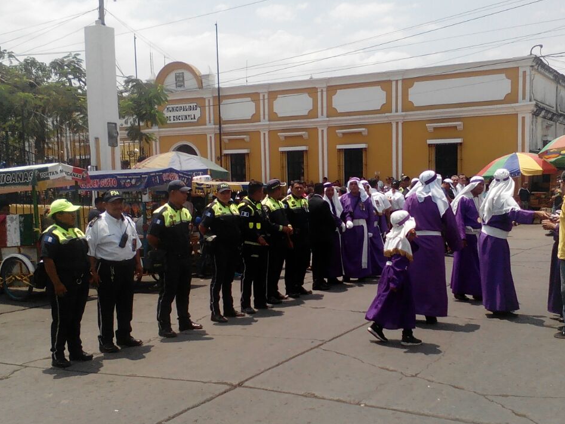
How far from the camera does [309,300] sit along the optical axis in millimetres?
10511

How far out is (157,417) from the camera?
5.15m

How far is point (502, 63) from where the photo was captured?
27666 mm

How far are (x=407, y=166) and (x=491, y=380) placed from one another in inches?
967

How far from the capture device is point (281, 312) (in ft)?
31.2

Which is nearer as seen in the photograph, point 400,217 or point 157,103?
point 400,217

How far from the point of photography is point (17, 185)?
430 inches

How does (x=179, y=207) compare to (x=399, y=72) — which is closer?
(x=179, y=207)

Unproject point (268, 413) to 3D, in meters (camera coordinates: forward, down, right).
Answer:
(5.17, 1.59, -0.11)

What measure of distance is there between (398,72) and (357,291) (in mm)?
20258

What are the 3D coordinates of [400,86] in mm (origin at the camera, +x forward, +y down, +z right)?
(29826, -5621, 5269)

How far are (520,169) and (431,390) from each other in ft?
47.2

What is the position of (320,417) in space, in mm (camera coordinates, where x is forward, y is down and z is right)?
(5056, 1584, 295)

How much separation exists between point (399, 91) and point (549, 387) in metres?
25.3

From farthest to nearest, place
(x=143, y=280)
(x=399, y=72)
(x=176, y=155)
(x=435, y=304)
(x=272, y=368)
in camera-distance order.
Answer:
(x=399, y=72)
(x=176, y=155)
(x=143, y=280)
(x=435, y=304)
(x=272, y=368)

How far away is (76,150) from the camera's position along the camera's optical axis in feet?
72.5

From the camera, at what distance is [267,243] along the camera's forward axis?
9.62 meters

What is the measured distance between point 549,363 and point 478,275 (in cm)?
342

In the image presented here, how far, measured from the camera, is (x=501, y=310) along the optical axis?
8396 mm

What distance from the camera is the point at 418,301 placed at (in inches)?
324

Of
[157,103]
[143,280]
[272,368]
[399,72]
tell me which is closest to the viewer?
[272,368]

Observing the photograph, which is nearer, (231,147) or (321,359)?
(321,359)

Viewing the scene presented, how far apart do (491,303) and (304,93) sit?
80.4 ft
